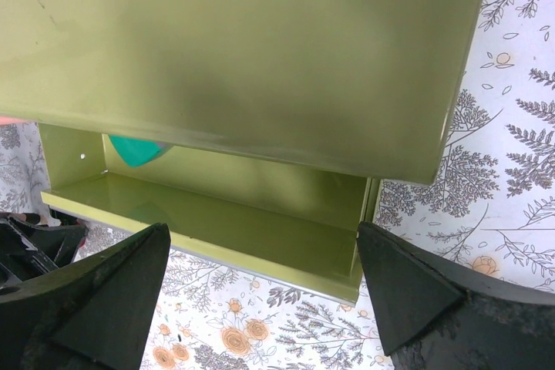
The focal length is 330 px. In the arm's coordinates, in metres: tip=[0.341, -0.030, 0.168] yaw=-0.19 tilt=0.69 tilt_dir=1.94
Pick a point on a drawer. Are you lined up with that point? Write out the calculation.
Drawer: at (260, 215)
Where the gripper would land if it went straight down: (314, 180)
Offset right in the image: about -0.037 m
Offset up in the image: about -0.026 m
Image right, in the arm's axes = (cos(yaw), sin(yaw)) = (cos(-0.19), sin(-0.19)) = (0.982, -0.189)
Image up, in the arm's axes = (-sin(yaw), cos(yaw)) = (0.189, 0.982)
Move = offset right * image right + offset up * image up = -0.037 * (0.982, -0.189) + (-0.026) * (0.189, 0.982) = (-0.041, -0.019) m
Target = tip + move = (0.341, -0.030) + (-0.041, -0.019) = (0.300, -0.049) m
Distance to move = sqrt((-0.041)^2 + (-0.019)^2) = 0.045 m
Lined up (within 0.02 m)? 0.045 >= 0.02, so no
